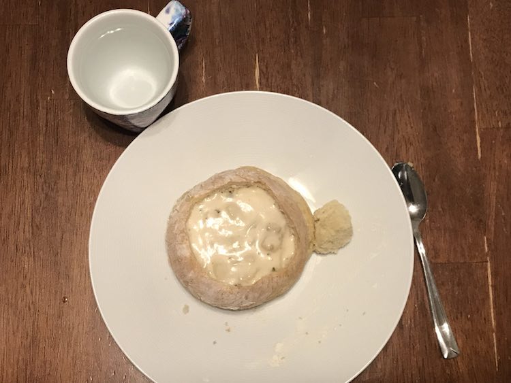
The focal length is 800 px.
teleop here, will the bread bowl near column 241, row 239 fit between the pads at 57 millimetres open? Return a boolean. false
So how long's the spoon handle near column 436, row 304 (millimetres)? Just the number. 120
What is the true length of the metal spoon, not its size in pixels (millimetres)? Just the number. 176
How wide is the mug rim near column 109, row 109 where the fingers would close on it (millimetres)? Just the number. 88
Wider than 46 millimetres? I mean the crumb near column 332, row 228. Return a boolean. false
